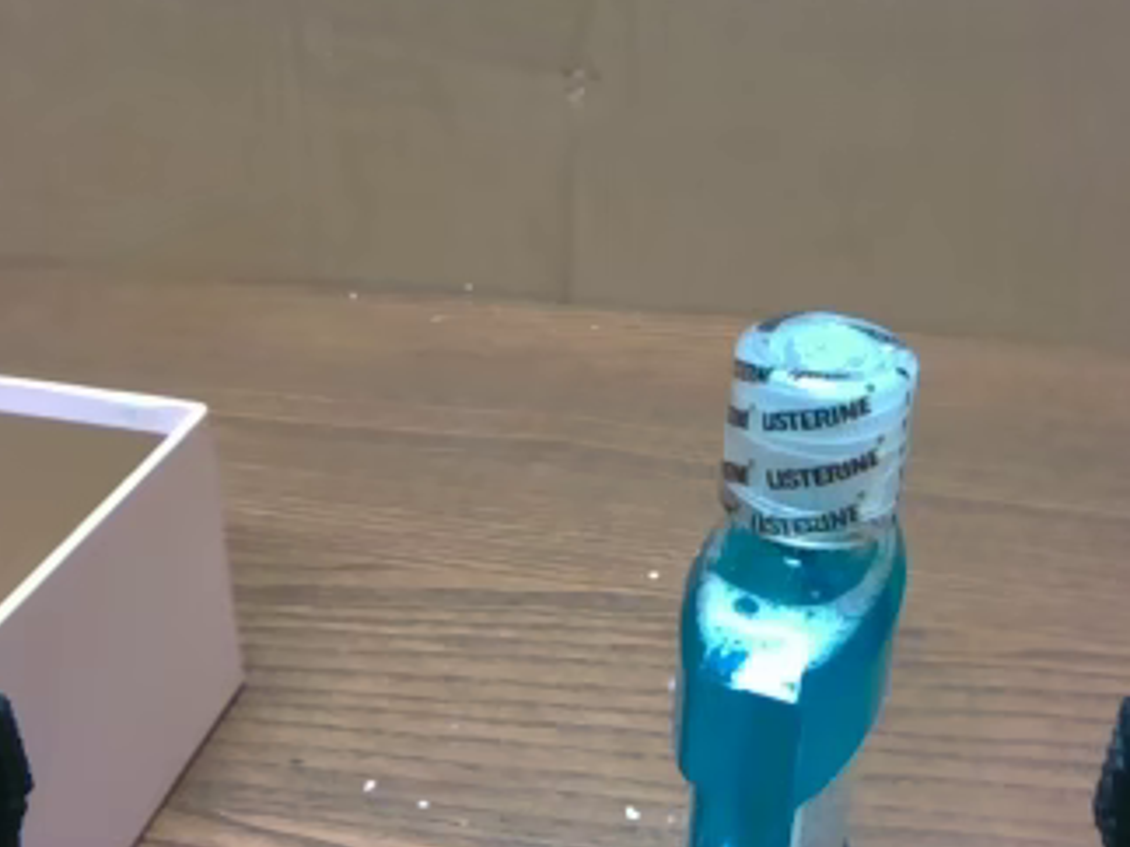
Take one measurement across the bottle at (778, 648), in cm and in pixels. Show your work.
Physical size ≈ 3.8 cm
Endpoints: (681, 633), (891, 667)
Size in pixels = sqrt((891 - 681)^2 + (667 - 633)^2) = 213 px
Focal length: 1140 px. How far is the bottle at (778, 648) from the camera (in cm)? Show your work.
Depth = focal length * physical size / size in pixels = 1140 * 3.8 / 213 = 20.3 cm
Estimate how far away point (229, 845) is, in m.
0.310
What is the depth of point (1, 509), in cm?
35.4
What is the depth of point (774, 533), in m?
0.194
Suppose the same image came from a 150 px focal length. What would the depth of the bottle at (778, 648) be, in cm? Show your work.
Depth = focal length * physical size / size in pixels = 150 * 3.8 / 213 = 2.7 cm
